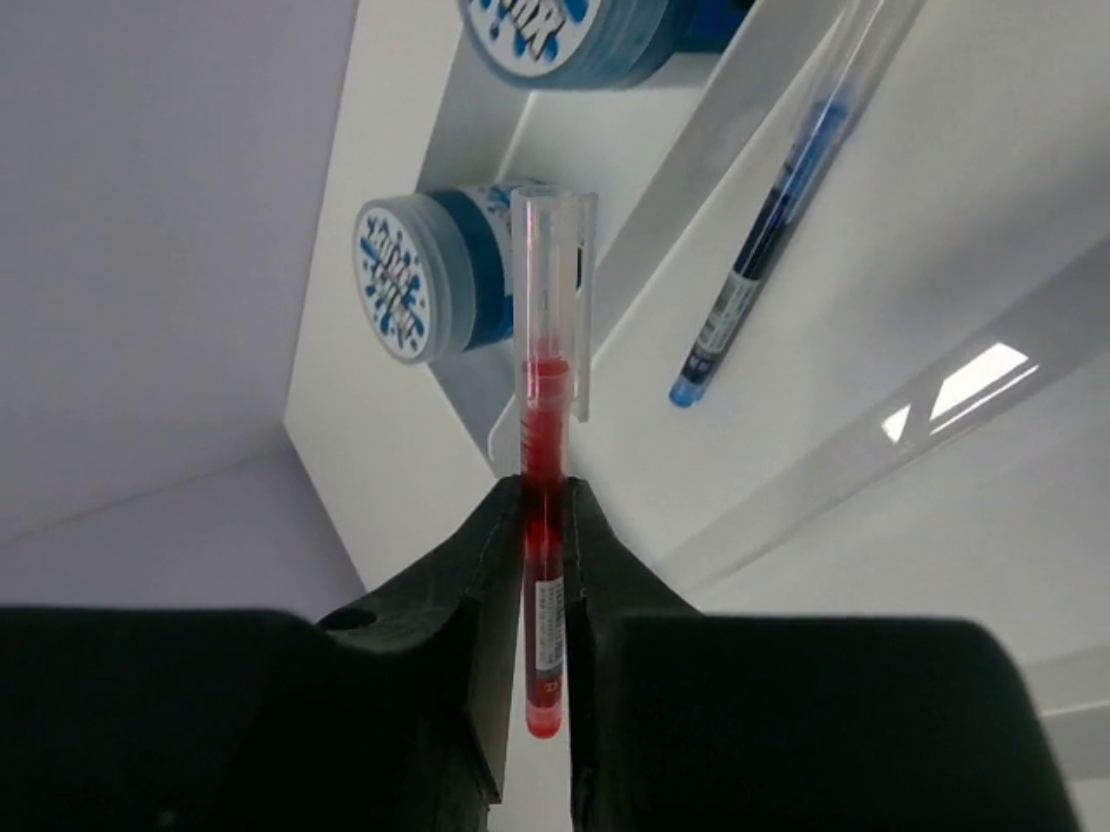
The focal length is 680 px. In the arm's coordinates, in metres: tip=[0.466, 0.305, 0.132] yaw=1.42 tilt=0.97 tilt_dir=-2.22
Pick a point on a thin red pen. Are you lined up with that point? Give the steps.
Thin red pen: pixel (547, 434)
Going straight down, the gripper lands at: (825, 380)
Offset right in the picture ≈ 0.007 m (measured in the arm's xy plane; from this camera angle, the point appears left of the landing spot)
Offset up in the picture ≈ 0.020 m (measured in the arm's xy plane; from this camera angle, the point appears below the landing spot)
Picture right, in the arm's axes = (cos(yaw), sin(yaw)) = (cos(1.42), sin(1.42)) = (0.150, 0.989)
Picture up, in the arm's axes = (-sin(yaw), cos(yaw)) = (-0.989, 0.150)
Move = offset right * picture right + offset up * picture up = 0.007 * (0.150, 0.989) + 0.020 * (-0.989, 0.150) = (-0.019, 0.010) m
Goal = tip + move = (0.466, 0.305) + (-0.019, 0.010) = (0.447, 0.315) m
Length of the move = sqrt((-0.019)^2 + 0.010^2) = 0.021 m
Lined up (within 0.02 m)? 0.021 >= 0.02, so no
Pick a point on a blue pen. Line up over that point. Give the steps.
Blue pen: pixel (772, 234)
Going straight down, the gripper lands at: (825, 380)
Offset right in the picture ≈ -0.020 m
Offset up in the picture ≈ 0.041 m
Picture right, in the arm's axes = (cos(yaw), sin(yaw)) = (cos(1.42), sin(1.42)) = (0.150, 0.989)
Picture up, in the arm's axes = (-sin(yaw), cos(yaw)) = (-0.989, 0.150)
Move = offset right * picture right + offset up * picture up = -0.020 * (0.150, 0.989) + 0.041 * (-0.989, 0.150) = (-0.044, -0.014) m
Goal = tip + move = (0.466, 0.305) + (-0.044, -0.014) = (0.422, 0.291) m
Length of the move = sqrt((-0.044)^2 + (-0.014)^2) = 0.046 m
Already lined up (within 0.02 m)? 0.046 >= 0.02, so no
